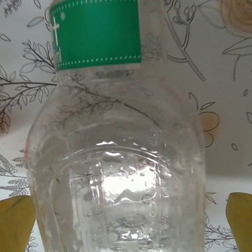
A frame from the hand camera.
[request] How much distance separates the camera from pixel column 217, row 207?
[reply] 12.0 cm
[request] how far is pixel column 236, row 86 from the green-labelled bottle located at column 111, row 157 in real life
[reply] 7.3 cm
[request] what depth is the green-labelled bottle located at column 111, row 157 at
[reply] 10.1 cm
